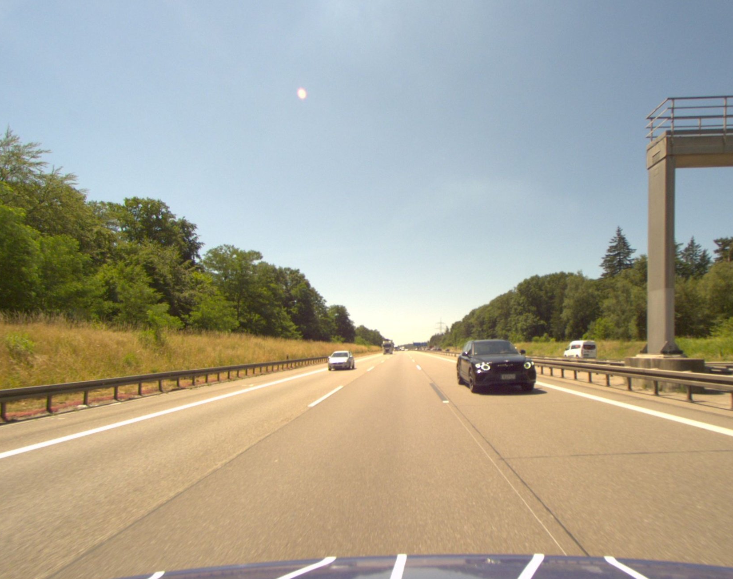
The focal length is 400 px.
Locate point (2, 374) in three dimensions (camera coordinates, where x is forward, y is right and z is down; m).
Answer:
(13.60, -11.40, 2.79)

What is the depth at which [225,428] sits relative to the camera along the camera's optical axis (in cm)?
899

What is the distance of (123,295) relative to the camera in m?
35.9

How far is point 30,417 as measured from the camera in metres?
11.4

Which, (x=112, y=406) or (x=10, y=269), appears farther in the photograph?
(x=10, y=269)

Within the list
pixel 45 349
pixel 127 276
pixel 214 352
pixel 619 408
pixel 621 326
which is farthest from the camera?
pixel 621 326

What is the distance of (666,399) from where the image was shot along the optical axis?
1002cm

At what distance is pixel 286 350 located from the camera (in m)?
41.0

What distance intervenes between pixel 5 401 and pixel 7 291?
1652cm

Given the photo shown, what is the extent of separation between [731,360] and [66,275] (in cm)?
4951

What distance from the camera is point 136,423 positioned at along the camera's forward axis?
10.2 metres

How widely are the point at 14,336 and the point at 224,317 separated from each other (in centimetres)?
3187

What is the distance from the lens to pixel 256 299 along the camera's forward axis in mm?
62344

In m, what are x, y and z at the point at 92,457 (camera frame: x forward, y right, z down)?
(6.92, -4.60, 2.86)

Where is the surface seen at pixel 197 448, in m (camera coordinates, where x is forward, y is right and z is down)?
(7.15, -3.00, 2.86)

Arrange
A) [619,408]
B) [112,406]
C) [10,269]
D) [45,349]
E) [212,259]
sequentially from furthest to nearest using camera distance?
[212,259], [10,269], [45,349], [112,406], [619,408]

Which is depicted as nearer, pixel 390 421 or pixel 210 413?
pixel 390 421

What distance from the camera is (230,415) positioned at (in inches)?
427

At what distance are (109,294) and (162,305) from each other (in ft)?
15.4

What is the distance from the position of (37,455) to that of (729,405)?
14.8 meters

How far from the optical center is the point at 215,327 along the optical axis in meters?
47.6

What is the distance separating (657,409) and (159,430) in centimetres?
1142

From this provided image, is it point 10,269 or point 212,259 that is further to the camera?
point 212,259
